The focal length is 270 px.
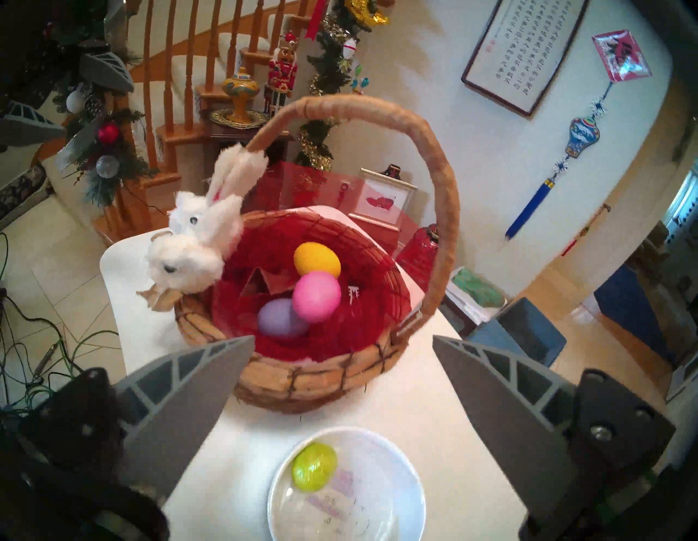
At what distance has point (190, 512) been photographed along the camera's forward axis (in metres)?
0.188

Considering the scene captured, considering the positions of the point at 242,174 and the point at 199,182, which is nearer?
the point at 242,174

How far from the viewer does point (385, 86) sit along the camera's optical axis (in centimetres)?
123.4

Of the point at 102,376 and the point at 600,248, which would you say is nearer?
the point at 102,376

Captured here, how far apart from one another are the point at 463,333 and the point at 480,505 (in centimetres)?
115.7

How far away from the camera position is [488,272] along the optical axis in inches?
55.34

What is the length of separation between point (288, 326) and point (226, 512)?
18.5 cm

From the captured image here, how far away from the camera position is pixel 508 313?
1.425 m

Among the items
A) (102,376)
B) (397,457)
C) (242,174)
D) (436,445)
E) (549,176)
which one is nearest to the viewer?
(102,376)

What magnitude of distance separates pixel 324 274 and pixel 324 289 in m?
0.016

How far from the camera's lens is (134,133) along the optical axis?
40.32 inches

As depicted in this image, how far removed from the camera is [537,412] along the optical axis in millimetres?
55

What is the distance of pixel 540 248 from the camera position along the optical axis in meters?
1.185

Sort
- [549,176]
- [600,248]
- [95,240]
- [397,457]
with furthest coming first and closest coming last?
[600,248] → [95,240] → [549,176] → [397,457]

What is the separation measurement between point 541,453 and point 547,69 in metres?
1.443

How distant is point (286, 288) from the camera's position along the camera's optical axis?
0.276 m

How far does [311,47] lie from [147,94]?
711mm

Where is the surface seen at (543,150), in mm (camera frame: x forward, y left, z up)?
(1040, -883, 520)

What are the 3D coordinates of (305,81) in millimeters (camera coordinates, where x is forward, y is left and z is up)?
(1085, 169, 814)

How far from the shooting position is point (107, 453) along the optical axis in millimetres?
43

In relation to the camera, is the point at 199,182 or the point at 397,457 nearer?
the point at 397,457

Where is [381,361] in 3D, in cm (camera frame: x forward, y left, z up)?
(22.3, -3.2, -8.0)

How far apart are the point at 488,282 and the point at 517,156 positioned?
667 millimetres
